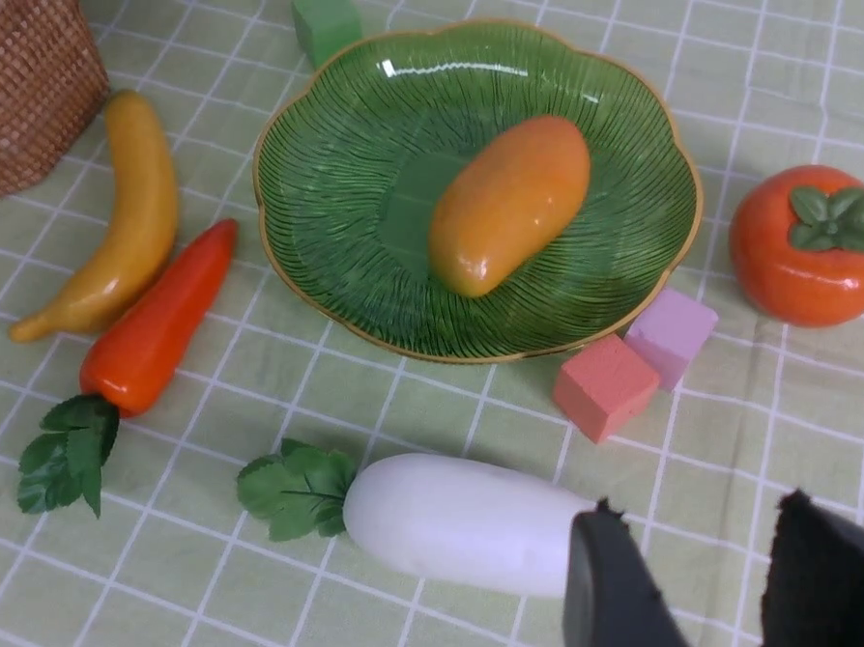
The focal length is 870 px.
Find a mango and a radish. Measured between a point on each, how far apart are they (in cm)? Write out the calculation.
Mango: pixel (513, 196), depth ≈ 46.3 cm
Radish: pixel (457, 520), depth ≈ 39.2 cm
Gap across the image ≈ 16.3 cm
Depth gap = 46.3 − 39.2 = 7.1 cm
Straight-line distance = √(gap across the image² + depth gap²) = √(16.3² + 7.1²) = 17.8 cm
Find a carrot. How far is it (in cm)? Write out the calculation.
Position in the image: (135, 355)
Edge pixels: (46, 510), (189, 244)
Apparent size = √((189 − 46)² + (510 − 244)²) = 302 px
Actual size ≈ 16.8 cm
Depth = focal length × actual size / apparent size = 870 × 16.8 / 302 = 48.4 cm
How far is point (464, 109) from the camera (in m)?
0.567
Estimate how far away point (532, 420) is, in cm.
46.7
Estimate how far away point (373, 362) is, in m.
0.491
